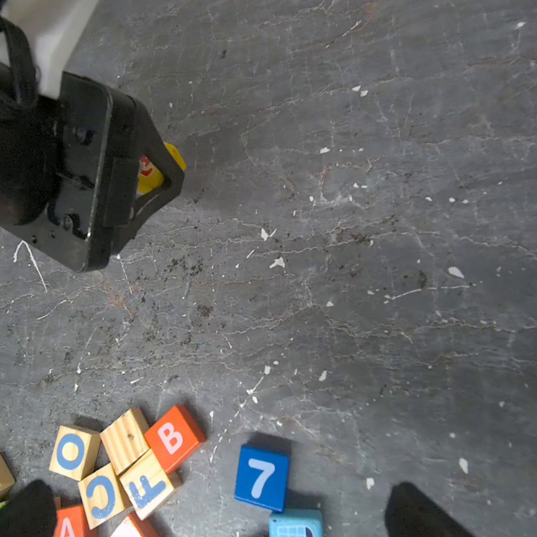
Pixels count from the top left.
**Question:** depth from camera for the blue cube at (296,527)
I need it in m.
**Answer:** ~0.190 m.

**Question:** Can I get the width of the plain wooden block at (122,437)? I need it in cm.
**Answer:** ~3.4 cm.

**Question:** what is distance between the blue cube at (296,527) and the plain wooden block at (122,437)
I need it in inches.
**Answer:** ~4.9 in.

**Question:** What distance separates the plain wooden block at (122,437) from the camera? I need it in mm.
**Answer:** ~240 mm.

